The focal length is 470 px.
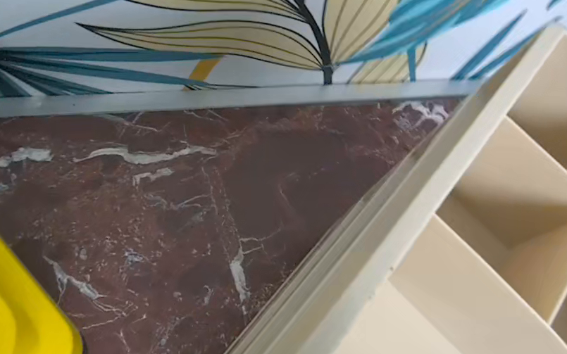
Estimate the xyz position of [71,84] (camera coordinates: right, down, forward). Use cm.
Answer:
(-20.9, -8.6, 44.6)

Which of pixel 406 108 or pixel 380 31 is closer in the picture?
pixel 380 31

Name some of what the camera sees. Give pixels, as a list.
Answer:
- beige organizer [526, 290]

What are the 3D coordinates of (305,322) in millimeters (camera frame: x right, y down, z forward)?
(6, 39, 140)

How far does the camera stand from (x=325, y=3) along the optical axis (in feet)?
1.424

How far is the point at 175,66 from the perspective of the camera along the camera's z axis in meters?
0.461

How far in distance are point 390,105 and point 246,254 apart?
0.770 ft

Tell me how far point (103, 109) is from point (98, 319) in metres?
0.192

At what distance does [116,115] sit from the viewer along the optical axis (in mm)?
448

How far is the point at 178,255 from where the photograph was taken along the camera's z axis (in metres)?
0.414

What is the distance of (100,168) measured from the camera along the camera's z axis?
1.392 ft

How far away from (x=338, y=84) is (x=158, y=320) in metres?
0.317

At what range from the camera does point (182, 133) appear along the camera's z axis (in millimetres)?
459

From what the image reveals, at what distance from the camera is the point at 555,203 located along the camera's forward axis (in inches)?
7.67

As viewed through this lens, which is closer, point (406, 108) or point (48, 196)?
point (48, 196)

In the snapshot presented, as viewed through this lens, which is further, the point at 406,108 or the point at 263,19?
the point at 406,108

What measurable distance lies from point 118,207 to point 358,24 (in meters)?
0.282

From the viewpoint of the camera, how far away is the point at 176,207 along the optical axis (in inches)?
16.91
